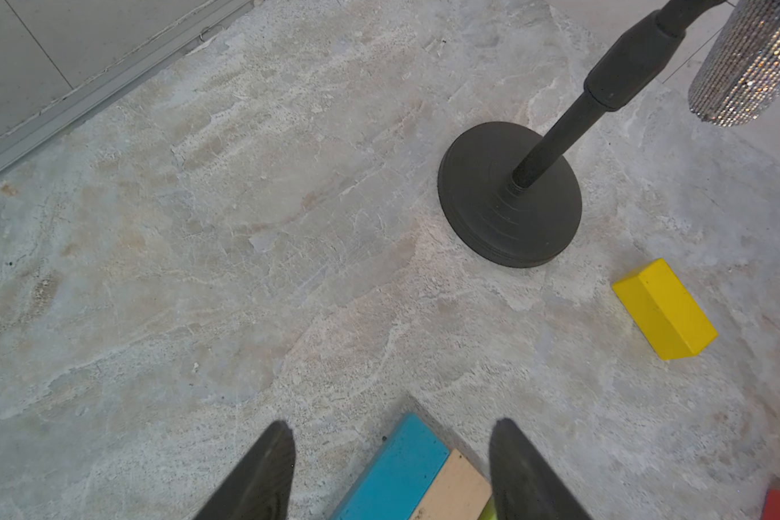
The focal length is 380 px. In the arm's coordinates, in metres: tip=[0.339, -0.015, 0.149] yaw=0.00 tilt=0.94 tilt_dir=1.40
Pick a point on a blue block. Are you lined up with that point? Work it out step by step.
Blue block: at (373, 513)
Where the gripper would land if lowered vertically: (341, 420)
Error right in the image ≈ 0.017 m
Error up in the image ≈ -0.039 m
Image right, in the arm's axes = (cos(yaw), sin(yaw)) = (cos(0.00), sin(0.00)) = (1.000, 0.000)
Image up, in the arm's axes = (-sin(yaw), cos(yaw)) = (0.000, 1.000)
Move = error right * image right + error up * image up = 0.017 * (1.000, 0.000) + (-0.039) * (0.000, 1.000) = (0.017, -0.039) m
Goal = tip + move = (0.339, -0.015) + (0.017, -0.039) = (0.356, -0.054) m
Distance to move = sqrt(0.017^2 + (-0.039)^2) = 0.043 m
Lined up (within 0.02 m)? 0.043 >= 0.02, so no
